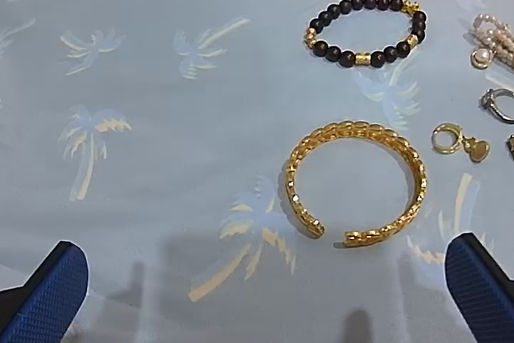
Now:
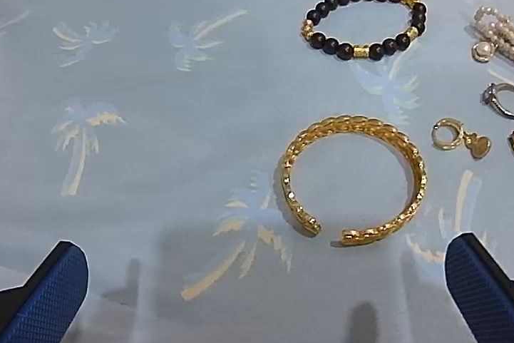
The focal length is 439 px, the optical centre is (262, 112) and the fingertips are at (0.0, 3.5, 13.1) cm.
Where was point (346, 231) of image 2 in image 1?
[349, 232]
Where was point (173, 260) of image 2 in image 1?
[178, 262]
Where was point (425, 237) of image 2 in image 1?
[425, 239]
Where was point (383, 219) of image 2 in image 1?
[385, 221]
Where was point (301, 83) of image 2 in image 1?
[303, 89]
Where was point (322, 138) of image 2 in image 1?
[325, 143]
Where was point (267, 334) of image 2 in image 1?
[270, 337]
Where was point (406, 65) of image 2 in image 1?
[406, 71]
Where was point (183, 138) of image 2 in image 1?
[189, 144]
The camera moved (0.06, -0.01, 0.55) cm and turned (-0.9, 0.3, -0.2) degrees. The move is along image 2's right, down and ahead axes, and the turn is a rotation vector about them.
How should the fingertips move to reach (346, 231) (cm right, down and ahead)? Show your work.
Match in image 1: (349, 232)
Lens distortion: small
Without the rotation = (349, 232) rotated by (0.9, -0.3, 0.2) degrees = (346, 225)
Parallax in y = 225 - 231 = -6 px, too small to triangulate
Depth by eye: about 15.9 cm
Right of the camera: about 3.2 cm
Down from the camera: about 4.5 cm
Offset = (right, down, depth) - fingertips = (3.2, 4.5, 15.9) - (0.0, 3.5, 13.1) = (3.2, 1.0, 2.8) cm
Is that point where the fingertips would close? no
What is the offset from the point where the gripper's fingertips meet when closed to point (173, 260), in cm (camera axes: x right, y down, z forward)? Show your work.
Match in image 1: (178, 262)
Lens distortion: small
Without the rotation = (178, 262) rotated by (0.9, -0.3, 0.2) degrees = (176, 254)
Parallax in y = 254 - 260 = -6 px, too small to triangulate
Depth by eye: about 16.7 cm
Right of the camera: about -3.6 cm
Down from the camera: about 6.0 cm
Offset = (right, down, depth) - fingertips = (-3.6, 6.0, 16.7) - (0.0, 3.5, 13.1) = (-3.6, 2.5, 3.6) cm
Is that point where the fingertips would close? no
